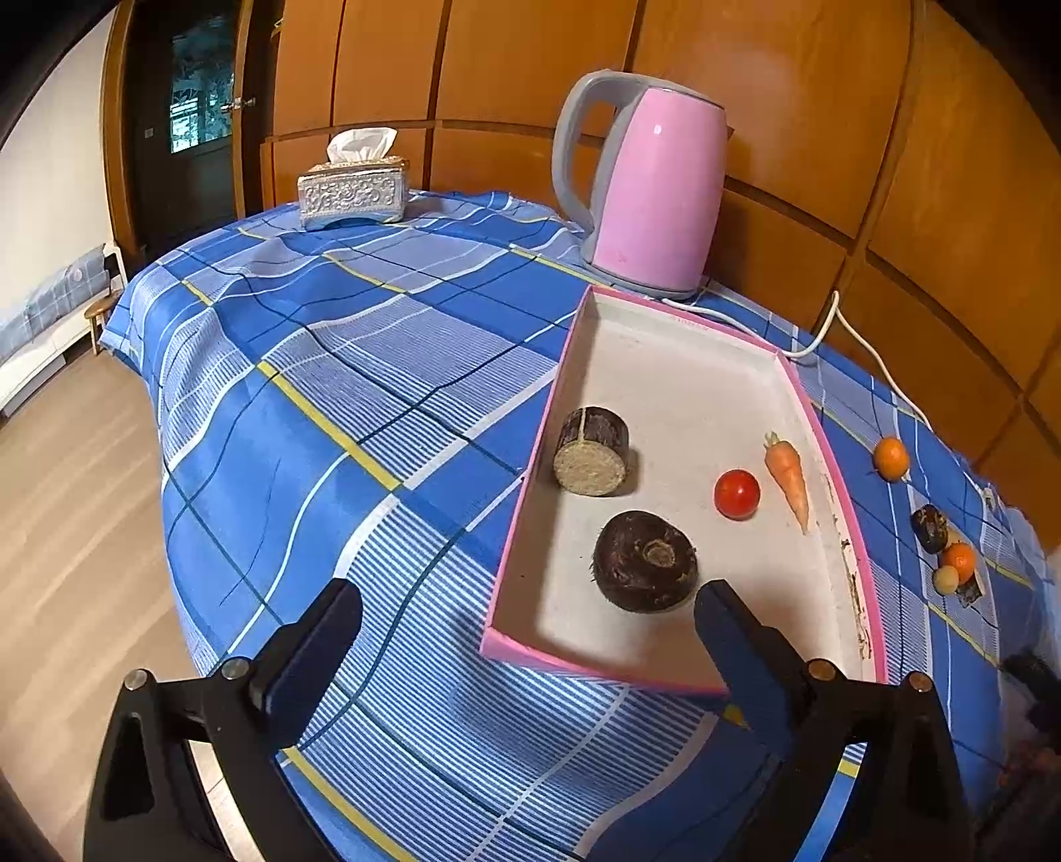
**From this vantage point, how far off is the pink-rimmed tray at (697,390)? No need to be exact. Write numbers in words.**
eleven inches

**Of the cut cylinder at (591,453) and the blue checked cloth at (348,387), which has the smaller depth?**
the cut cylinder

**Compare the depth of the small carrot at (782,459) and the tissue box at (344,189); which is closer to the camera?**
the small carrot

